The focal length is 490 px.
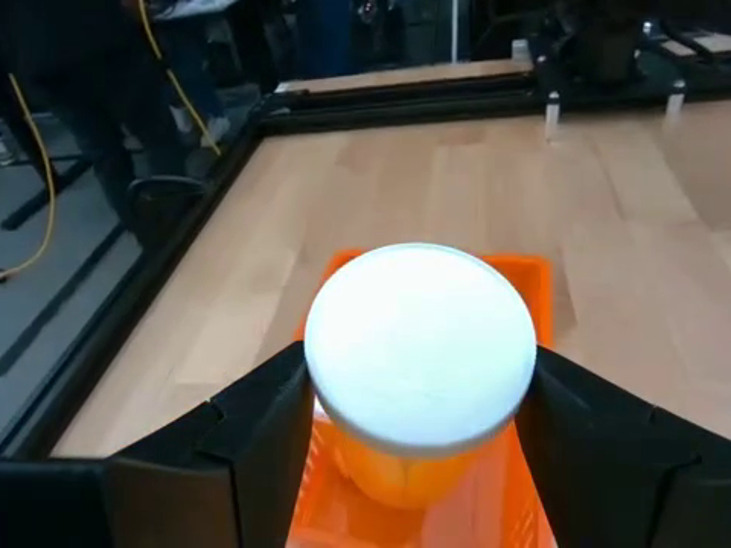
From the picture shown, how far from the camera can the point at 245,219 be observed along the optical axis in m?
0.425

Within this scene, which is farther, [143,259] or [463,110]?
[463,110]

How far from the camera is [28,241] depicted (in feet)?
6.982

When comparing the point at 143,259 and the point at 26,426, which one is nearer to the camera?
the point at 26,426

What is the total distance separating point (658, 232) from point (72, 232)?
92.07 inches

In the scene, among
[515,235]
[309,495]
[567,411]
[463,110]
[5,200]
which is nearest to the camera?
[567,411]

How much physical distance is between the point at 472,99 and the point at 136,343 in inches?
15.30

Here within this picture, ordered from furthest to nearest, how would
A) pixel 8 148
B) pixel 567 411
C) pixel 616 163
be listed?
pixel 8 148, pixel 616 163, pixel 567 411

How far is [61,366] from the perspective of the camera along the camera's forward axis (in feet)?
0.957

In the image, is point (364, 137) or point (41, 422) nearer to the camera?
point (41, 422)

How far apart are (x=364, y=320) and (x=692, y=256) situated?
29.2 cm

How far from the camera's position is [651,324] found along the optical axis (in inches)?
10.83

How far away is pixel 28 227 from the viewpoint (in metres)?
2.229

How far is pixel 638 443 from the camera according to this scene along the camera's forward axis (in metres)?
0.063

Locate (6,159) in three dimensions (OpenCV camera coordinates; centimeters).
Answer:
(-214.5, -68.7, 287.1)

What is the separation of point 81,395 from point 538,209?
0.335 meters

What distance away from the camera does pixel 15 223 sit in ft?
7.420

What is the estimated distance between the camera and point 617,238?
1.101 feet

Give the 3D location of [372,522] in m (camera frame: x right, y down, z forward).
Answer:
(0.003, 0.108, 0.212)

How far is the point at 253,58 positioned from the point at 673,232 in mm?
2254

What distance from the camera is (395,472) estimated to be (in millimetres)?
106

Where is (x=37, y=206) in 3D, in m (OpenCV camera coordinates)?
(-1.622, -0.335, 2.378)
